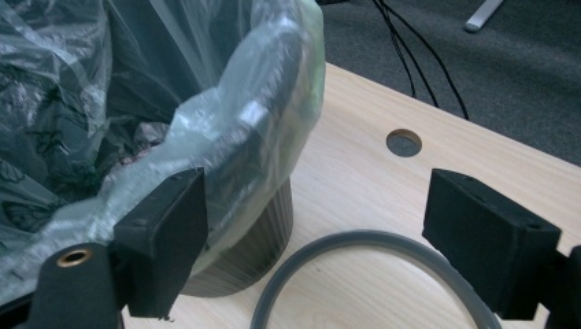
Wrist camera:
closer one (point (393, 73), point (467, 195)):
point (467, 195)
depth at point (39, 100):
22.9 centimetres
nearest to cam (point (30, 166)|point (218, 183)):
point (218, 183)
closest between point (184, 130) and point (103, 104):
point (184, 130)
